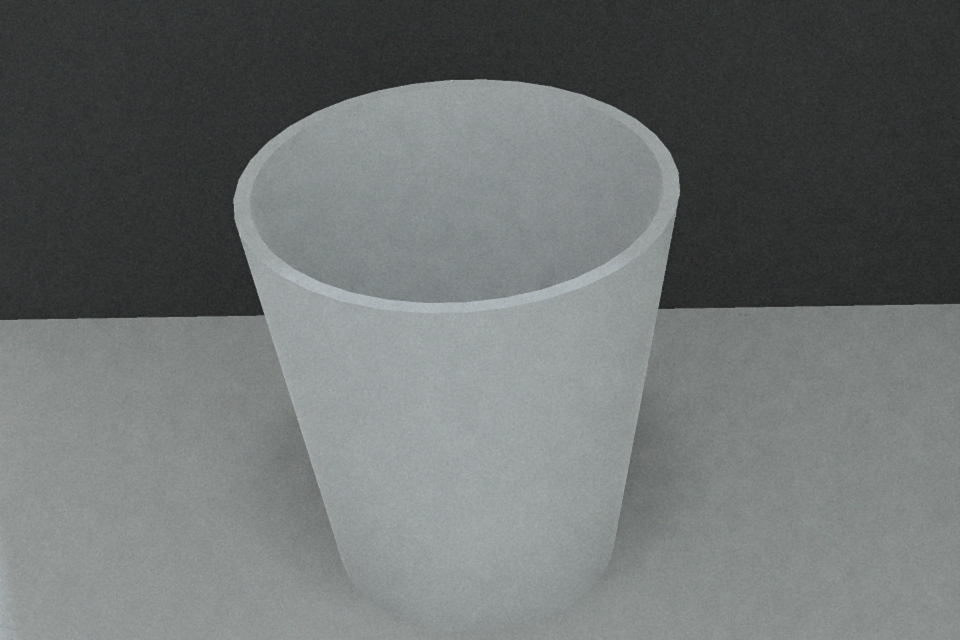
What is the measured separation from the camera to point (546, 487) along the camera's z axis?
368 mm

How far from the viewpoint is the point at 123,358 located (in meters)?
0.48

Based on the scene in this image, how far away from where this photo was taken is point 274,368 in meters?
0.47

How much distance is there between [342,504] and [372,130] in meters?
0.08

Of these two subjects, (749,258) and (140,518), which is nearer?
(140,518)

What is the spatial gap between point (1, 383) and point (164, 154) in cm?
6.8

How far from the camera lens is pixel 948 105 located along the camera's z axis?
0.45 m

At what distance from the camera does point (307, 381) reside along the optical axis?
36.2 cm

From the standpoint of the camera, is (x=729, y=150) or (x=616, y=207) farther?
(x=729, y=150)

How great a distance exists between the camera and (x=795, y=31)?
43.8 centimetres

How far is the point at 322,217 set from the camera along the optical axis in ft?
1.30

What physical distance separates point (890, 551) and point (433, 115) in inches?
5.16

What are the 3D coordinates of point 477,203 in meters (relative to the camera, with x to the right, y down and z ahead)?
(-0.001, -0.024, 0.410)

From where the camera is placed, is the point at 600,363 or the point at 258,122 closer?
the point at 600,363

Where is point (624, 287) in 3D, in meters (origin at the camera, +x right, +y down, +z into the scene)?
(0.026, -0.006, 0.346)

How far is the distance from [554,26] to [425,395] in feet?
0.41

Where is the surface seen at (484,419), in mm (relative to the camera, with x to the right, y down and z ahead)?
(1, 18, 351)

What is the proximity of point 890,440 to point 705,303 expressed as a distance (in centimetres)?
6.5

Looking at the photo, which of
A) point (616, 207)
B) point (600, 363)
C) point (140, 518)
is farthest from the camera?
point (140, 518)

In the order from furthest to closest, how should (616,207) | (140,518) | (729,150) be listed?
(729,150)
(140,518)
(616,207)

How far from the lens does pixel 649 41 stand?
441mm

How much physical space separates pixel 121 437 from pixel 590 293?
153 mm

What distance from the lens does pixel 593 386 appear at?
0.36 meters
